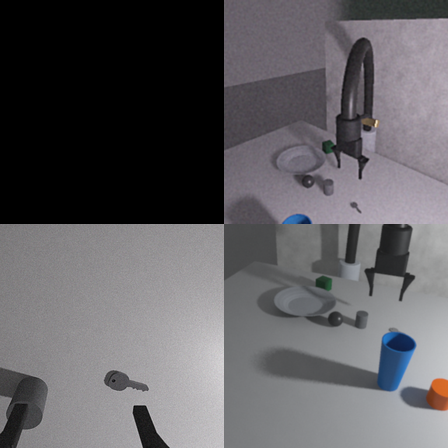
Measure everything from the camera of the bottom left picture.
1. Align with the key: left or right?
right
2. What distance is the cylinder from the robot's fingertips (m)?
0.069 m
3. Report the depth value at the key. Measure in m.
0.234 m
